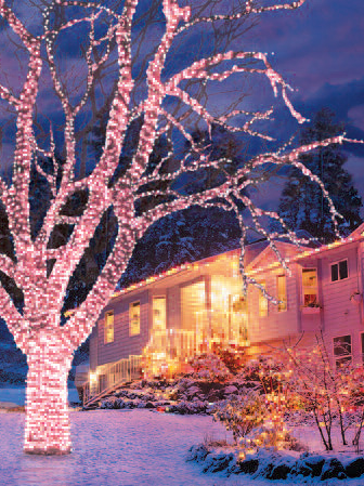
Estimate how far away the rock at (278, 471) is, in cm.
1115.2
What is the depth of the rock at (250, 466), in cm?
1180.5
